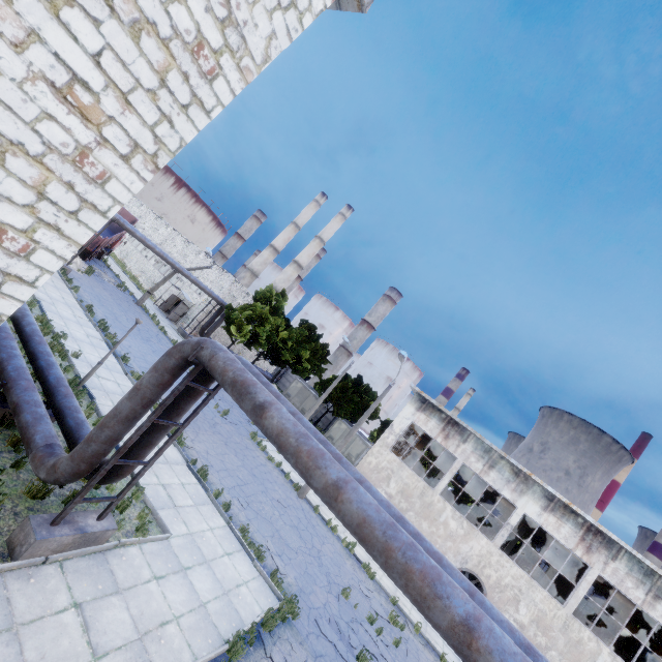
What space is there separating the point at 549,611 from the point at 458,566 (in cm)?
467

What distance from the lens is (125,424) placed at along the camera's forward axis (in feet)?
22.6

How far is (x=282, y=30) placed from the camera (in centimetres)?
477

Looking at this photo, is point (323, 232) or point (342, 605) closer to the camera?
point (342, 605)

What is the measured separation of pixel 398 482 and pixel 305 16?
2338 cm

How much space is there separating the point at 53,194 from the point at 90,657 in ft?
24.8

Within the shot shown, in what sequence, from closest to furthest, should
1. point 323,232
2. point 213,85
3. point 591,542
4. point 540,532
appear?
point 213,85, point 591,542, point 540,532, point 323,232

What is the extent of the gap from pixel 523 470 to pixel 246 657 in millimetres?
18338

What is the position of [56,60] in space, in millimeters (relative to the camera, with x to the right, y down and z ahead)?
(-2820, -2777, 3398)

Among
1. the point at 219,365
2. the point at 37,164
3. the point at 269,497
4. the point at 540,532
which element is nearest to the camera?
the point at 37,164

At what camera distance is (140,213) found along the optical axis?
46.1 m

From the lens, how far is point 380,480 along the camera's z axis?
22656 millimetres

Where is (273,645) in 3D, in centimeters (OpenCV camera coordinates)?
(-154, 845, 888)

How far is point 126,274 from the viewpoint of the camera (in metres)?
38.7

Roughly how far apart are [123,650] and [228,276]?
3309 centimetres

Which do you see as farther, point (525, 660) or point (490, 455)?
point (490, 455)

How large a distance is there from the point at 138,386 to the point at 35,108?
16.4ft

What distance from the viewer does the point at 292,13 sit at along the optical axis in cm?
473

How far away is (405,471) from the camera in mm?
22406

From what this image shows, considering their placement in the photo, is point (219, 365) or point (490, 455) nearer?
point (219, 365)

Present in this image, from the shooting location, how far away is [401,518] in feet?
18.3

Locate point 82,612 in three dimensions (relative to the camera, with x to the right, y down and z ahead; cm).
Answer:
(-465, 527, 619)

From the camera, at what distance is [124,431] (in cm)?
695
